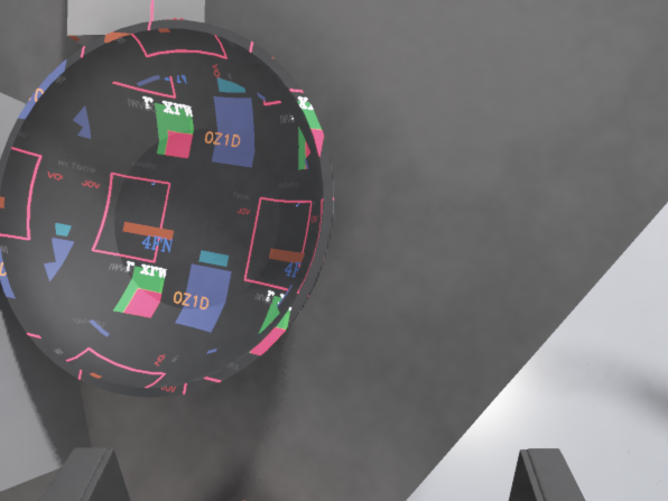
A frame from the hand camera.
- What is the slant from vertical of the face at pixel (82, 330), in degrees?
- 38 degrees
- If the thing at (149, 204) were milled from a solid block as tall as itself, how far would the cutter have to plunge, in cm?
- 2.8 cm
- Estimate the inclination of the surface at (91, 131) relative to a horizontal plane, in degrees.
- 43 degrees
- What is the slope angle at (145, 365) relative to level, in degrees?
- 54 degrees
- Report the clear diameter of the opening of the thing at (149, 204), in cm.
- 11.5 cm
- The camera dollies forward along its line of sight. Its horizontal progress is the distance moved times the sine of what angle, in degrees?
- 16 degrees
